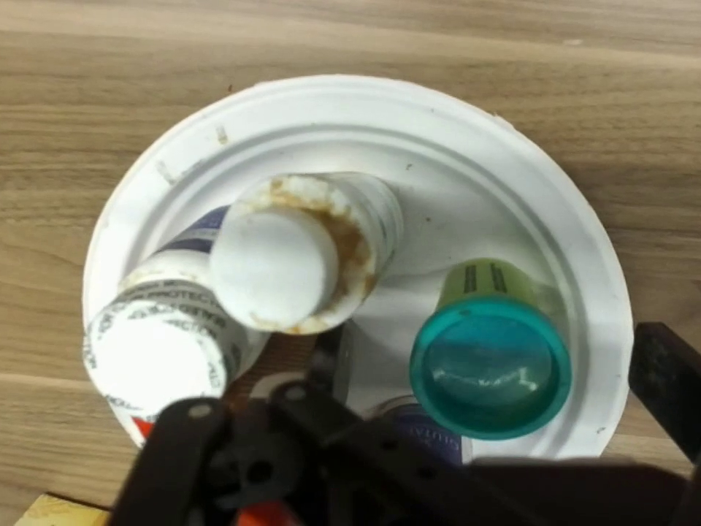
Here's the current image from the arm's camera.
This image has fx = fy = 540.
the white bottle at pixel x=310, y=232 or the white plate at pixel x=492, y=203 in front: white bottle
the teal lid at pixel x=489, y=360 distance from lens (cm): 16.5
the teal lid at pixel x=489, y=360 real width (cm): 4.8
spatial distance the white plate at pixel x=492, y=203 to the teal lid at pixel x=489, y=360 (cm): 6.2
